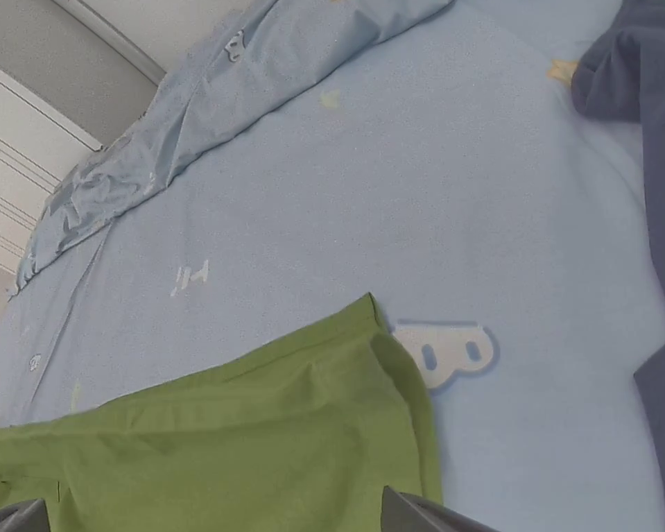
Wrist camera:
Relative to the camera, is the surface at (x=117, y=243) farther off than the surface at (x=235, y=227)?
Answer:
Yes.
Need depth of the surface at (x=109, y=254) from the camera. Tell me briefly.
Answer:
Somewhere near 48.3 centimeters.
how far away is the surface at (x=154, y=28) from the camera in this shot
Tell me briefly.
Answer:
Close to 121.7 centimeters.
